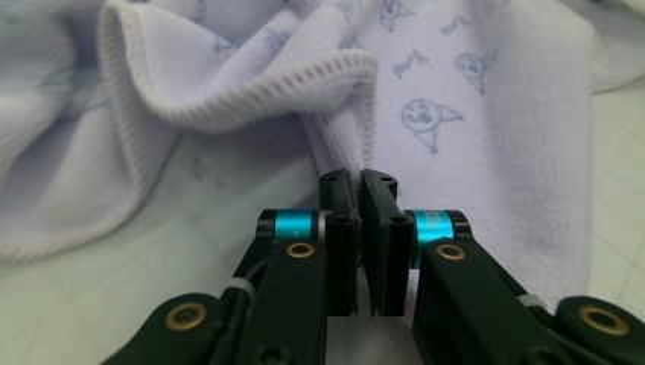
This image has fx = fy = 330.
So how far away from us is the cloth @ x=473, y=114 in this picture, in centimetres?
I'd say 16.3 cm.

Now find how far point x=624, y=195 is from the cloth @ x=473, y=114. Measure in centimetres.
They're about 7.6 cm apart.

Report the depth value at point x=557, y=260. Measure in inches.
4.4 in from the camera.

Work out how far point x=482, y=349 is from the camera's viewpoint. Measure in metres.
Close to 0.049 m.

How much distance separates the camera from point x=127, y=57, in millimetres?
I'd estimate 97 mm.

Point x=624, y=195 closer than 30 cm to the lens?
Yes

